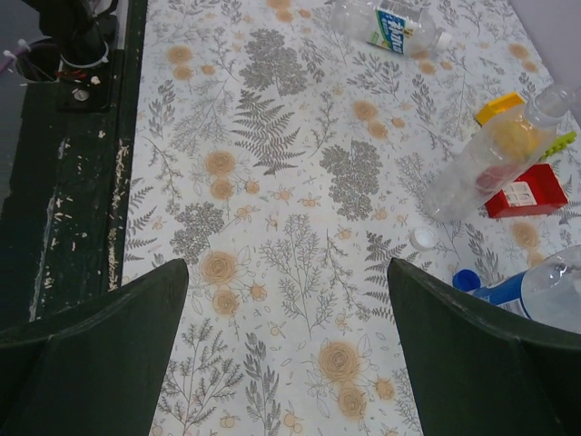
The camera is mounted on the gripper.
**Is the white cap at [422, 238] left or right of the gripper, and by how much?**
right: 0.167 metres

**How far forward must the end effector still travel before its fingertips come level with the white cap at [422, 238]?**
0.193 metres

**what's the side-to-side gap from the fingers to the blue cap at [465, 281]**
right: 0.214 metres

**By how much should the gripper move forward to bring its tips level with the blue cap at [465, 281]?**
0.144 metres

